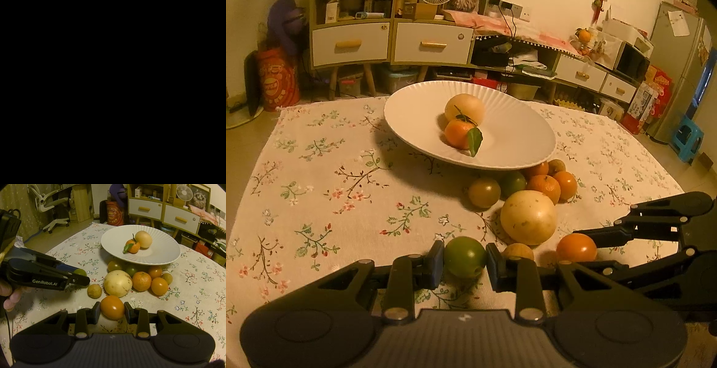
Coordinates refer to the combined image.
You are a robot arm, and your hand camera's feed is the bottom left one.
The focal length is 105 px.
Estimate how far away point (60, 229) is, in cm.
146.7
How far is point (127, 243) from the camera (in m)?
0.256
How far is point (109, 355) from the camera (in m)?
0.040
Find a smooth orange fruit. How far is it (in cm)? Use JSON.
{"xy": [112, 306], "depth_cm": 13.0}
